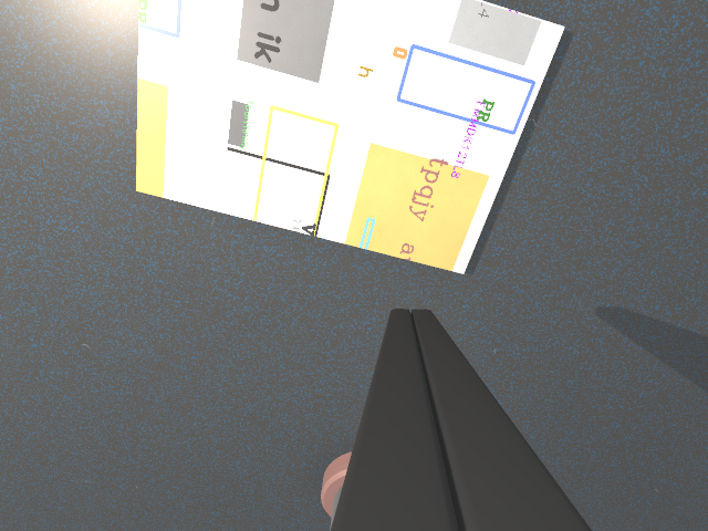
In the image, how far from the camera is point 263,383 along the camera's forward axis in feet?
1.103

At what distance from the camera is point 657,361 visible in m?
0.305

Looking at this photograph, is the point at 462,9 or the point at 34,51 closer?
the point at 462,9

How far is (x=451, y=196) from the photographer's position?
0.823 feet

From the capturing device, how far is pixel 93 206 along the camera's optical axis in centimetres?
27.9

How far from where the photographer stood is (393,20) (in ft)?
0.699

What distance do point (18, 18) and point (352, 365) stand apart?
1.000ft

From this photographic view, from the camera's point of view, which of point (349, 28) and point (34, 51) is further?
point (34, 51)

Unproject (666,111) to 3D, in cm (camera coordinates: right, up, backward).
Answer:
(18.6, 9.2, -23.1)

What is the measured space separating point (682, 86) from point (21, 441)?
58.8 cm

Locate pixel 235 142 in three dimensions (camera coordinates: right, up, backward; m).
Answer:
(-0.072, 0.075, -0.245)

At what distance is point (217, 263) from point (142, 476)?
25.3 centimetres

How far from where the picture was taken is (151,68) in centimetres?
23.1

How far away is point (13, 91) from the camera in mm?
250

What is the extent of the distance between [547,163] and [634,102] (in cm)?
5.7

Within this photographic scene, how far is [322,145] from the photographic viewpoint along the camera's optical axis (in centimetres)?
24.3

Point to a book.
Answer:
[340, 114]
